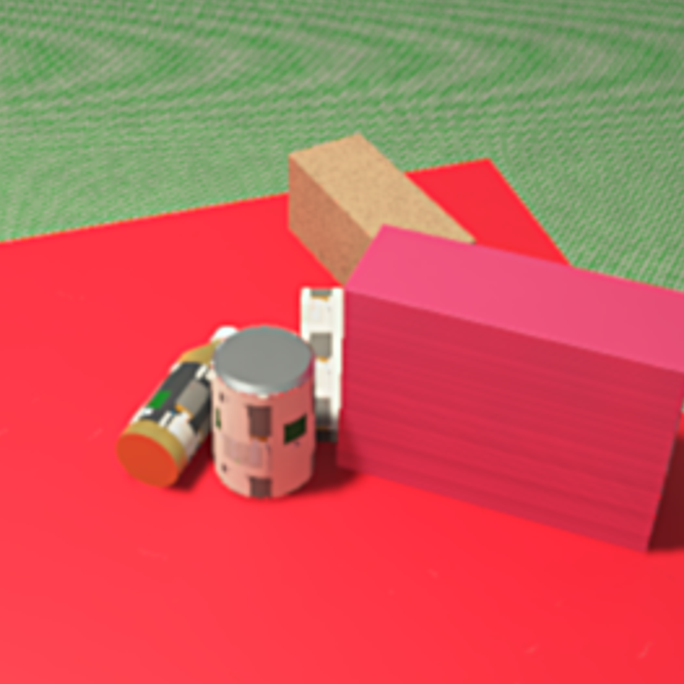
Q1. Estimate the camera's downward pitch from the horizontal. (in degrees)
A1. 40°

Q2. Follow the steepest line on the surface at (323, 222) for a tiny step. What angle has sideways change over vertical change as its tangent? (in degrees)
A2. 0°

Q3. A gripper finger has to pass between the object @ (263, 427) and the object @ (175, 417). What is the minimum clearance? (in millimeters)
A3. 8mm

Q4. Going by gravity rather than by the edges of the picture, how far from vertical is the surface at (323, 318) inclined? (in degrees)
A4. 90°

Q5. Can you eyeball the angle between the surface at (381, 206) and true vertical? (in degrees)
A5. 90°

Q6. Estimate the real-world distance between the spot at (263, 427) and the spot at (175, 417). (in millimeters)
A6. 80mm

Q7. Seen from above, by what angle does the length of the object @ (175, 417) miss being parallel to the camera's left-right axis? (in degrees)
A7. 68°

